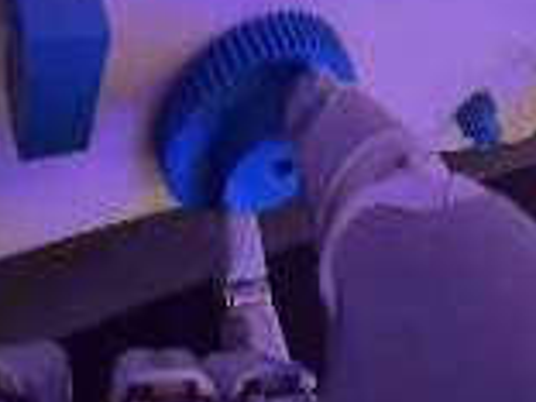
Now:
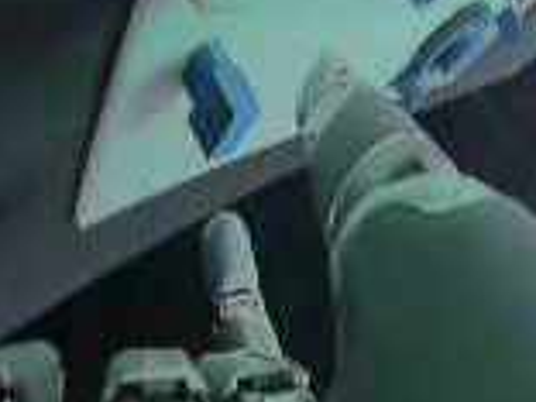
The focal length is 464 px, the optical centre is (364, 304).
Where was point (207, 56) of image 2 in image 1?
out of view
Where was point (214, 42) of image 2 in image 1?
out of view
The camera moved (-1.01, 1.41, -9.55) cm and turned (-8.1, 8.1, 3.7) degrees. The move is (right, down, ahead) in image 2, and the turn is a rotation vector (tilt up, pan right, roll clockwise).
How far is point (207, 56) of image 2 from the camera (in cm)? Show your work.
Match in image 1: out of view, so can't triangulate
Depth by eye ≈ 13.5 cm
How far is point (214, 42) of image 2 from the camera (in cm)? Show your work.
Match in image 1: out of view, so can't triangulate
Depth by eye ≈ 13.7 cm
